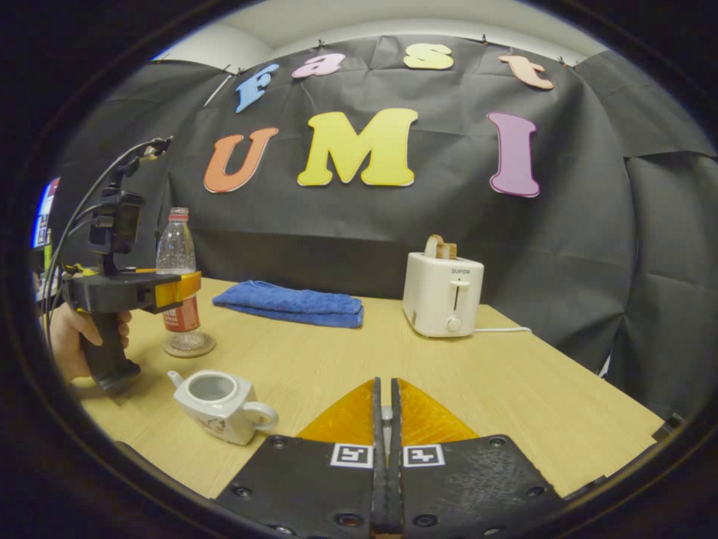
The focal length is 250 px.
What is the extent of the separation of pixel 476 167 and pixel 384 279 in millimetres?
440

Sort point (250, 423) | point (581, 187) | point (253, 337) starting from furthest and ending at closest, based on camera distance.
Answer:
point (581, 187) → point (253, 337) → point (250, 423)

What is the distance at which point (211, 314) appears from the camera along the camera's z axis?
0.444 m

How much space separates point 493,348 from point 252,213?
2.548 feet

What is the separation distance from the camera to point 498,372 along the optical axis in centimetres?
28.3

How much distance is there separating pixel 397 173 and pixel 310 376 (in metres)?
0.589

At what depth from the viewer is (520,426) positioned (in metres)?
0.157

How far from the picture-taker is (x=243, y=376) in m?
0.254

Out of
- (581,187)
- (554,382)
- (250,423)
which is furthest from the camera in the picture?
(581,187)

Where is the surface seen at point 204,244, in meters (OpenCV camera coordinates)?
(-0.580, -0.107, 0.752)

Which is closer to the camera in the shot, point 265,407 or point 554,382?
point 265,407

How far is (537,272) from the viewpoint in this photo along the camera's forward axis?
52.2cm

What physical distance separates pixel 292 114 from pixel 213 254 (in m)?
0.640

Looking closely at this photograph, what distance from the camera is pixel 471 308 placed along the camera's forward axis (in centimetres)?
40.7

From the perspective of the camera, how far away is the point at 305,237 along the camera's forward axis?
2.187 ft

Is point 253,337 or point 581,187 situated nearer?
point 253,337

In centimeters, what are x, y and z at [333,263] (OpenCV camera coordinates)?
(-7.3, -2.0, 66.8)

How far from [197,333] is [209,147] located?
3.142ft

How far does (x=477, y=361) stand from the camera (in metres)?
0.324

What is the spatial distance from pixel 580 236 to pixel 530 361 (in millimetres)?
457

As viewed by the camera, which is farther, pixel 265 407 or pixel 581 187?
pixel 581 187

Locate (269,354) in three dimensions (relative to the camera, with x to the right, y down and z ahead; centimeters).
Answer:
(-13.9, 14.3, 32.4)

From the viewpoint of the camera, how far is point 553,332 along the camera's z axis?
501mm
